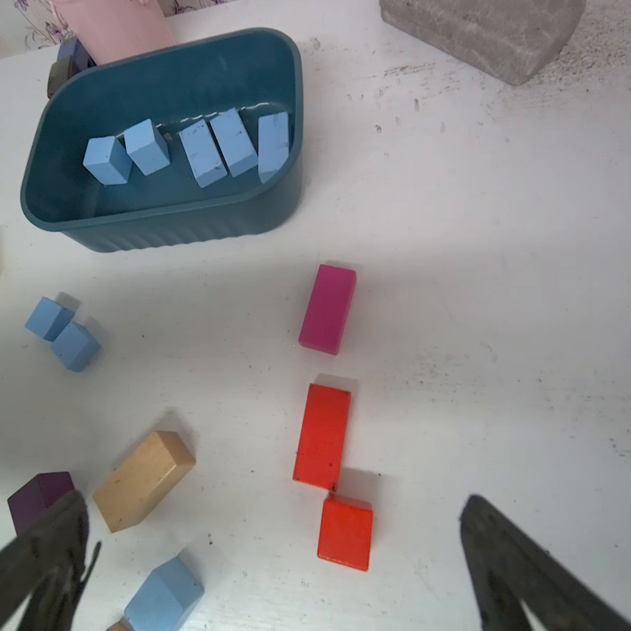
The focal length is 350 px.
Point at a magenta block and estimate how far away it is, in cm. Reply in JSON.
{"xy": [324, 323], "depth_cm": 26.2}
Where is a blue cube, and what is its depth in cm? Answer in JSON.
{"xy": [145, 143], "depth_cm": 33.8}
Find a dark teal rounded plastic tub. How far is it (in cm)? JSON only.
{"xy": [173, 86], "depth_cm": 34.4}
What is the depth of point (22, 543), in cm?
7.6
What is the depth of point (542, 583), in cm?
6.5
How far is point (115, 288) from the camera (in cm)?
33.2
